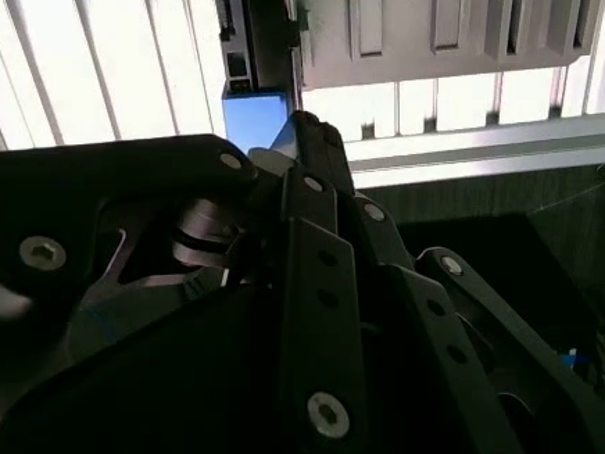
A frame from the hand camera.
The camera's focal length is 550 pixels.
point x=472, y=34 depth from viewpoint = 311 mm
point x=591, y=263 distance from lens = 1494 mm
viewer distance to point x=253, y=77 = 172 mm
point x=441, y=171 camera distance = 373 mm
